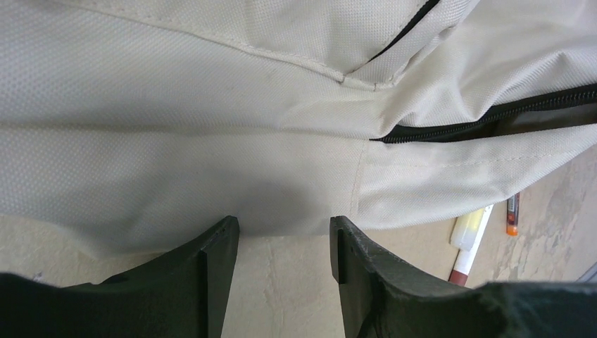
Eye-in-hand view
1. Is the yellow highlighter at 471,228 less than 100 millimetres from where the fingers end?
no
2. Where is the student bag at 212,141 left-right relative to the gripper fingers, and how far in millimetres? A rough figure will do.
left by 31 millimetres
3. Tool tip moves 30 millimetres along its heading. Still short of the student bag at 212,141 afterwards?
no
